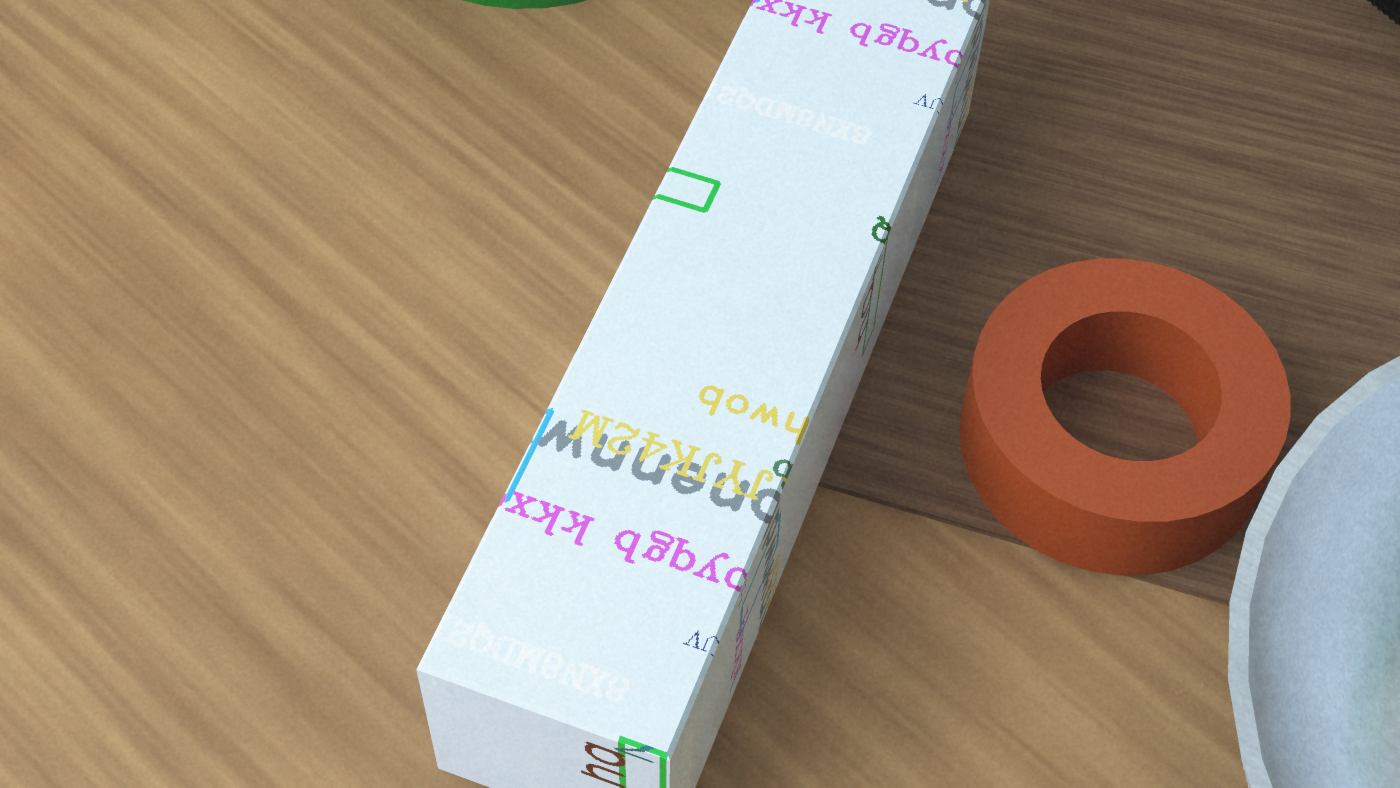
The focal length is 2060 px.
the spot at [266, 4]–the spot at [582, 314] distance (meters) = 0.11
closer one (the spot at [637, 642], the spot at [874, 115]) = spot at [637, 642]
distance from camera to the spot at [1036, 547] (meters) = 0.37
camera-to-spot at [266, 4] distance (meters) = 0.44
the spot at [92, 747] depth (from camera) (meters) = 0.35
